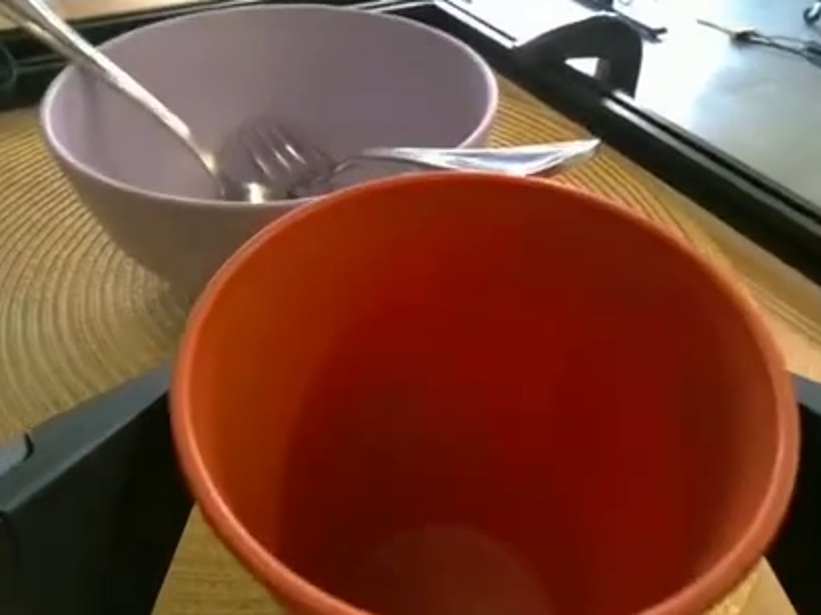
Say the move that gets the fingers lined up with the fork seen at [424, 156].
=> Left: 0.005 m; up: 0.020 m.
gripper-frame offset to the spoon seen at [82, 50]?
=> Left: 0.123 m; up: 0.046 m; forward: 0.139 m.
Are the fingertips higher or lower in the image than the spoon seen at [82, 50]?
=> Lower.
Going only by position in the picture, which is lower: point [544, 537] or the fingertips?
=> Point [544, 537].
